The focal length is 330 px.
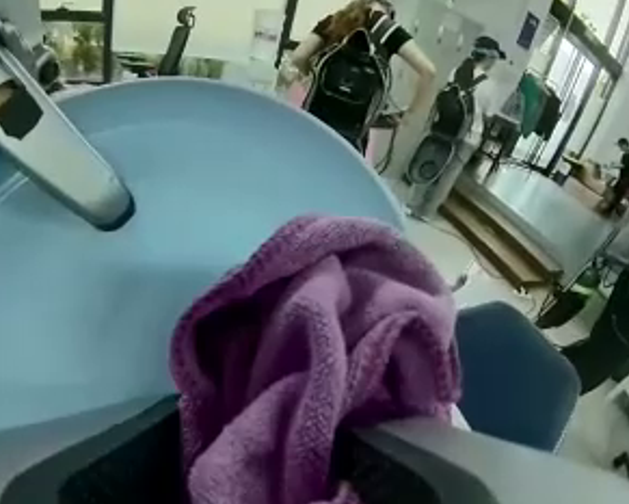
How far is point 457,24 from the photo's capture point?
9.134 ft

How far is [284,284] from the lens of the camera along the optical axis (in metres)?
0.098

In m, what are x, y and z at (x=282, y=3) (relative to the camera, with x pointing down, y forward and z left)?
(-2.393, 2.682, 0.229)

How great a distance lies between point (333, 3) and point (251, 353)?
3.748 metres

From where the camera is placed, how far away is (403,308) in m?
0.101

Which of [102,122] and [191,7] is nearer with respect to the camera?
[102,122]

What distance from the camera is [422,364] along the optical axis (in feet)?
0.329

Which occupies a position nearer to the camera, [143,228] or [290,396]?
[290,396]

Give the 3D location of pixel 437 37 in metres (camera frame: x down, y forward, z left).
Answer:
(-2.030, 2.802, -1.256)

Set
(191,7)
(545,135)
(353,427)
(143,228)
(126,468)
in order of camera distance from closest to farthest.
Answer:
1. (126,468)
2. (353,427)
3. (143,228)
4. (191,7)
5. (545,135)

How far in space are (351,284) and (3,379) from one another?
15.1 cm

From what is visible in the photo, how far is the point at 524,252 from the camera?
106.48 inches

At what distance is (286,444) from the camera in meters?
0.082

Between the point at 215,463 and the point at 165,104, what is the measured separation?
165mm

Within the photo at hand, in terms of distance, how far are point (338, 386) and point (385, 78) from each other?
4.940ft

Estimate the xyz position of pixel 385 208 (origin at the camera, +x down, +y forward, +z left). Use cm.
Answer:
(-1.8, 13.8, -3.0)

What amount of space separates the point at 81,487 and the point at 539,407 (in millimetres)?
787

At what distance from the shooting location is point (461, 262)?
2.601 meters

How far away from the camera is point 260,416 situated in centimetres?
8.4

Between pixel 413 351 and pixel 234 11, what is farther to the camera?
pixel 234 11

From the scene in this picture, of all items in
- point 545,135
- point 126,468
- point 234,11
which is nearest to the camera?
point 126,468

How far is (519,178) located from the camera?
4442mm

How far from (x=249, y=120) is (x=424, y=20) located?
11.261ft
